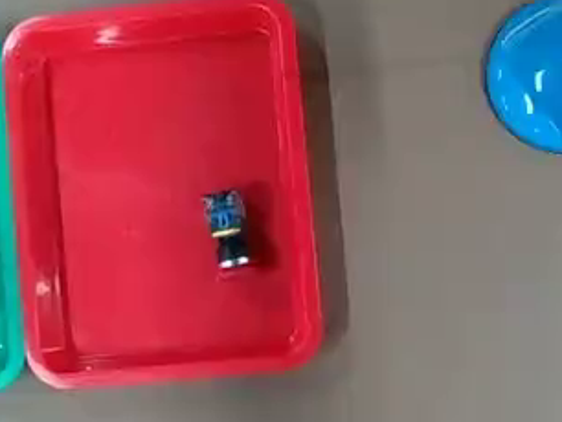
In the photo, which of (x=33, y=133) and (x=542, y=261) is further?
(x=33, y=133)

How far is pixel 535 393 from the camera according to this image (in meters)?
0.60

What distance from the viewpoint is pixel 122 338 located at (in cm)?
65.3

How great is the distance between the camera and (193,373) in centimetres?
61.2

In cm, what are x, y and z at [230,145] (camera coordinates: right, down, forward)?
(-4.5, -5.8, 66.1)

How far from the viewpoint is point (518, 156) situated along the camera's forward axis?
0.63 metres

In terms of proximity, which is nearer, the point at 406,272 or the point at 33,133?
the point at 406,272

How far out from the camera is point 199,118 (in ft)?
2.19

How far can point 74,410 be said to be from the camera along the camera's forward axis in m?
0.65

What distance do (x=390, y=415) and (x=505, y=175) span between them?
0.783ft

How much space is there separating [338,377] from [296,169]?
18.8 centimetres

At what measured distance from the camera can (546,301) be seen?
61.1cm

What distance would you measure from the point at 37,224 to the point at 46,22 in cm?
18.0

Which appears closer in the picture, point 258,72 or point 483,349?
point 483,349

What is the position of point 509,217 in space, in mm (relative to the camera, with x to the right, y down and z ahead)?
(204, 6, 624)

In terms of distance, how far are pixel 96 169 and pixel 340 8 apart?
268 millimetres

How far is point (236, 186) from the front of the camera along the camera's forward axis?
65.6 centimetres
